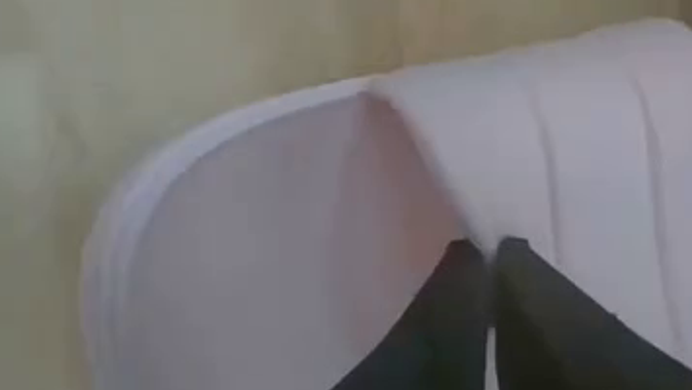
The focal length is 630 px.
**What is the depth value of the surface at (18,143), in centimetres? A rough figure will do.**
14cm.

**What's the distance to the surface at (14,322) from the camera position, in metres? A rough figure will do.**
0.14m.

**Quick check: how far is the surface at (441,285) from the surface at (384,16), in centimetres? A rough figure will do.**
11cm.

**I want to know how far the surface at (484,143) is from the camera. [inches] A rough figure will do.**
5in.

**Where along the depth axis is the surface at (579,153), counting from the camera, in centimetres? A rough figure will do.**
13cm.

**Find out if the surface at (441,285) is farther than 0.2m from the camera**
No.

